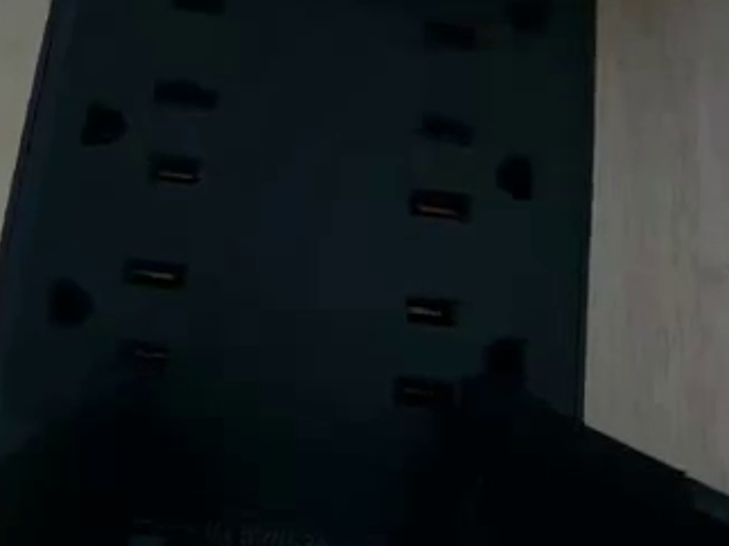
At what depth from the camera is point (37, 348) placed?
0.322 feet

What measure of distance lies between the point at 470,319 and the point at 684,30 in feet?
0.259

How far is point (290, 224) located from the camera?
108 mm

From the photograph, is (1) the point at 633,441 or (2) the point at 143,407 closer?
(2) the point at 143,407

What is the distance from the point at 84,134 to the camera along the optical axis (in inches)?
4.19

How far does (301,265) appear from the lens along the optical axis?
10.7 cm

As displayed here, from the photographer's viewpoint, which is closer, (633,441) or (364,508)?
(364,508)

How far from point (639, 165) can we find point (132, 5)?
94 mm

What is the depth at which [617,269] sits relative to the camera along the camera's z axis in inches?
5.45

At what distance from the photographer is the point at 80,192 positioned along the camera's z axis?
0.104 meters

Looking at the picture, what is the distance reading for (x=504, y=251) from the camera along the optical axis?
11.5 cm

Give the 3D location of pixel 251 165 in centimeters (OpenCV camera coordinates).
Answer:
(-1.7, -1.6, 10.9)

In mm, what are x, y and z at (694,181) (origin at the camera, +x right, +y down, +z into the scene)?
(58, -16, 144)

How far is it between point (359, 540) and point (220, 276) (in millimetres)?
41

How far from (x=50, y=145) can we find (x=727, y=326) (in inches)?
4.67

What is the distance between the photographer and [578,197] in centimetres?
12.2

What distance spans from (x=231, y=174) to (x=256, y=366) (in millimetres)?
29

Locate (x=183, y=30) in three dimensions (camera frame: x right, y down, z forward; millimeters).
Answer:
(-28, -38, 112)

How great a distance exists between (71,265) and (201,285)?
20 millimetres

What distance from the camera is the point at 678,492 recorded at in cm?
7.6
